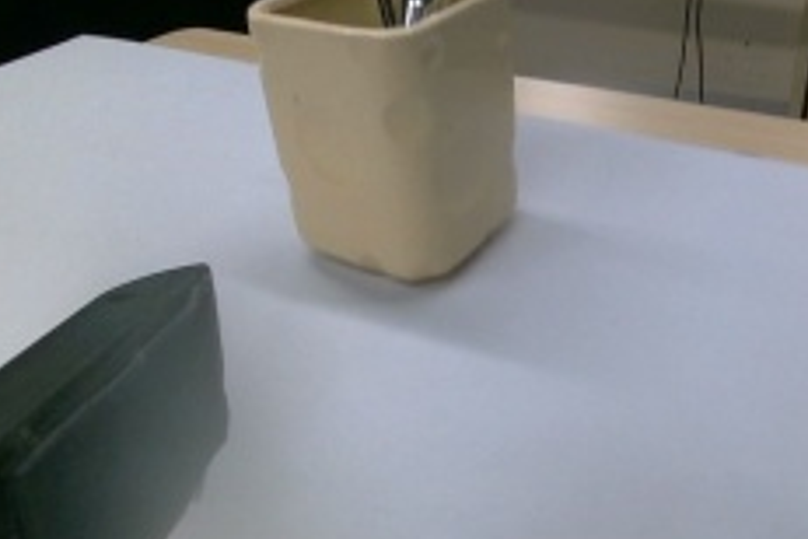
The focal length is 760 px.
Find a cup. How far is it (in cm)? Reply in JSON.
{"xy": [386, 96], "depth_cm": 26.2}
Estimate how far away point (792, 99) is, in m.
1.486
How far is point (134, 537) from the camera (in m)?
0.071
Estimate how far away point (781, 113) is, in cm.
151.1
